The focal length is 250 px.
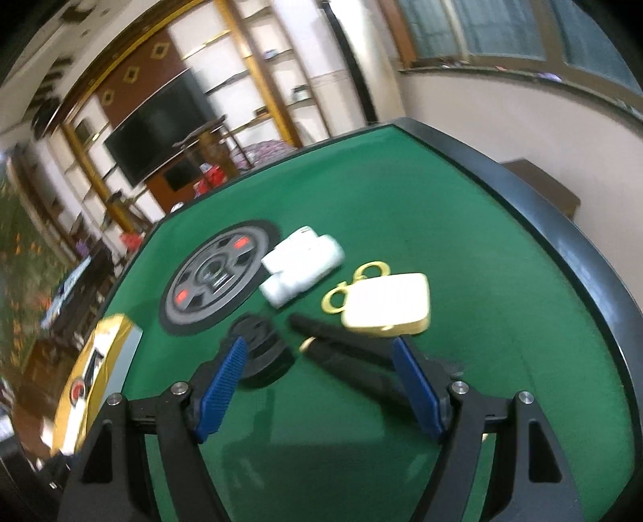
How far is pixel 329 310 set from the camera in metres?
0.214

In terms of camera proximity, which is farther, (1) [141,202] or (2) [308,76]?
(1) [141,202]

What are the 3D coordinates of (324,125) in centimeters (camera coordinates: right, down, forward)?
(4.2, -125.6, 185.9)

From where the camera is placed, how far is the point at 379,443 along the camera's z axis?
124 mm

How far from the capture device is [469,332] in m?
0.151

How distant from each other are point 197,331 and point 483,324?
289mm

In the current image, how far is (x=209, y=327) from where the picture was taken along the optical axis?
25.8cm

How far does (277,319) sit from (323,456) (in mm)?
135

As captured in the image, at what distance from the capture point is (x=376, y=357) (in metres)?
0.157

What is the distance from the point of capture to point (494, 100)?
706mm

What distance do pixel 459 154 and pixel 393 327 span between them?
1.057 ft

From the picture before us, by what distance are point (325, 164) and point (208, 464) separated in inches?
20.55

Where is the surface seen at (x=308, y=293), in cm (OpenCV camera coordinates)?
(-1.1, 2.2, 24.0)

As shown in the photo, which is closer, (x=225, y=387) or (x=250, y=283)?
(x=225, y=387)

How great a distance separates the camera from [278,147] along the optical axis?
1853mm

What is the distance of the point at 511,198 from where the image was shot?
0.689 ft

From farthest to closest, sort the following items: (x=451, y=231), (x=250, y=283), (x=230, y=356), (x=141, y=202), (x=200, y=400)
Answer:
(x=141, y=202)
(x=250, y=283)
(x=451, y=231)
(x=230, y=356)
(x=200, y=400)

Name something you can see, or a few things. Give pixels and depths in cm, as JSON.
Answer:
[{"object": "cream case", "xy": [386, 309], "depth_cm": 17.0}]
